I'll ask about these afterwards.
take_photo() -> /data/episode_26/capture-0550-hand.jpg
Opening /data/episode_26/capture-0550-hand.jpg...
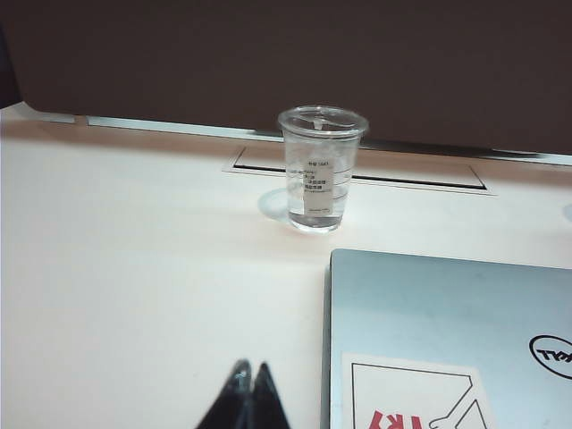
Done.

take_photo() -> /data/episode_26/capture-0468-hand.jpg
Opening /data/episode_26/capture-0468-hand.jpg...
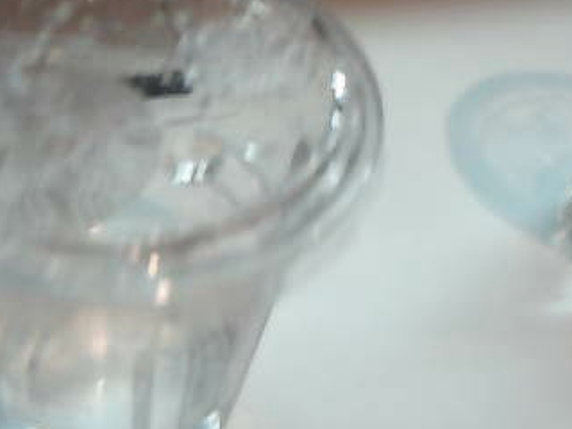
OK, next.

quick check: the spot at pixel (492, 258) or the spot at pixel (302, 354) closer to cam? spot at pixel (302, 354)
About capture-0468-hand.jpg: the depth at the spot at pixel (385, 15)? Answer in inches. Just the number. 14.6
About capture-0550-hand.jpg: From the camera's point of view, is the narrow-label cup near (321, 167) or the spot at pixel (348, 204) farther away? spot at pixel (348, 204)
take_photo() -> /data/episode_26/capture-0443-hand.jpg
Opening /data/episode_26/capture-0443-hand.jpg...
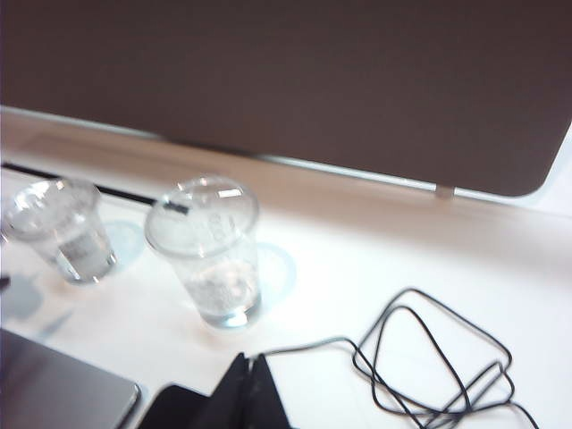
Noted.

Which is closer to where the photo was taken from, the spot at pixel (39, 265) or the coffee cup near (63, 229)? coffee cup near (63, 229)
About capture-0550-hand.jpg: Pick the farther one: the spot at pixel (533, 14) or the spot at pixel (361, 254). spot at pixel (533, 14)
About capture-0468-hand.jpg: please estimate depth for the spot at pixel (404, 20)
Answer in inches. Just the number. 14.6
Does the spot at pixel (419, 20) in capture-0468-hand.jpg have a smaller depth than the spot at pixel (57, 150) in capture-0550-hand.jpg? yes
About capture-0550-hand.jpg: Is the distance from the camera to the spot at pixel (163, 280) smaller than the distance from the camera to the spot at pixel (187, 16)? yes
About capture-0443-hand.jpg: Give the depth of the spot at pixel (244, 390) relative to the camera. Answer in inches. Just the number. 3.6
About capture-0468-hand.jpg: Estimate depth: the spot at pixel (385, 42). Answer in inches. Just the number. 14.0
